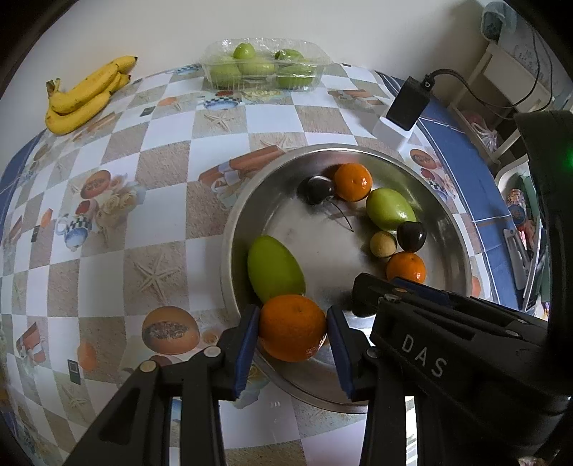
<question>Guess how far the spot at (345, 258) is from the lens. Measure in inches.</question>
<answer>I'd say 7.5 inches.</answer>
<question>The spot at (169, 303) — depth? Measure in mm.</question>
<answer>Close to 157 millimeters.</answer>
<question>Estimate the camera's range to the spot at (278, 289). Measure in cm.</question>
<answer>About 14.4 centimeters from the camera.</answer>
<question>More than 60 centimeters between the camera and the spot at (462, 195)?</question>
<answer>no</answer>
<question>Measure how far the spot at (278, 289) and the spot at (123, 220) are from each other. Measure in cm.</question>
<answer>I'd say 17.1 centimeters.</answer>
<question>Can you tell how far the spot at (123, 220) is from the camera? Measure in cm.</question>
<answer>Maybe 17.1 centimeters.</answer>
